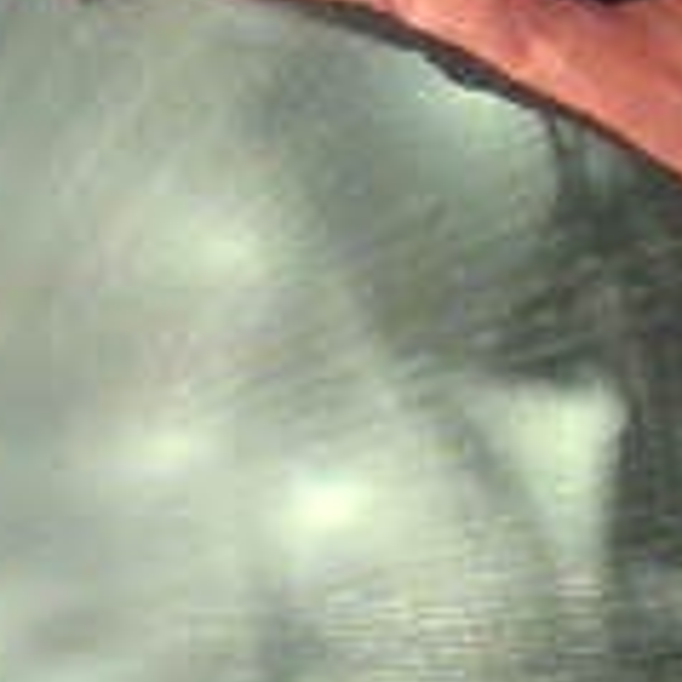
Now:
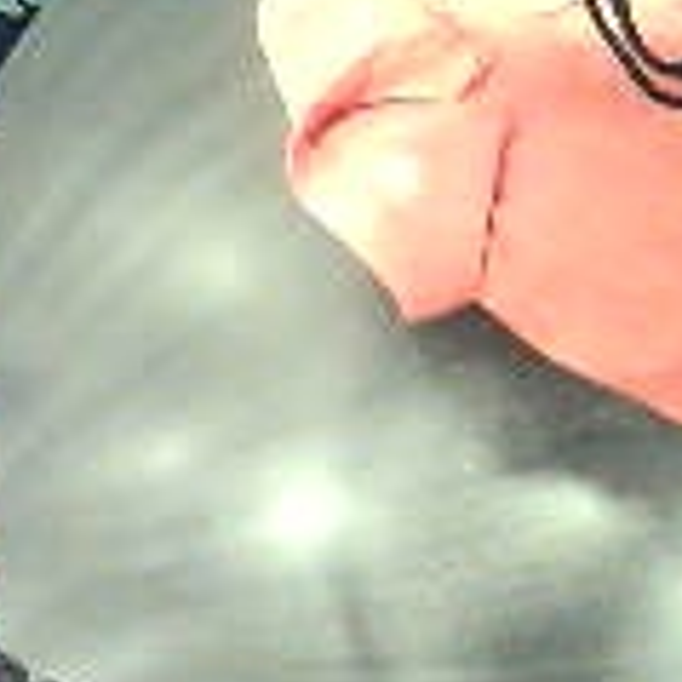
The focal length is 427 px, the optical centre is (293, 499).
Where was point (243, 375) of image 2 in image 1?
[47, 546]
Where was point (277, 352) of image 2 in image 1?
[72, 527]
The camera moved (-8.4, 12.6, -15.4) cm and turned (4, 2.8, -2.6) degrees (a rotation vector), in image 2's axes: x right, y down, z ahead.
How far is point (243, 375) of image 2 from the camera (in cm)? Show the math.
Match in image 1: (47, 546)
Lens distortion: too large to triangulate
Depth ≈ 32.7 cm
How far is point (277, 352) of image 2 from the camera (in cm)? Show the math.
Match in image 1: (72, 527)
Lens distortion: too large to triangulate
Depth ≈ 30.6 cm
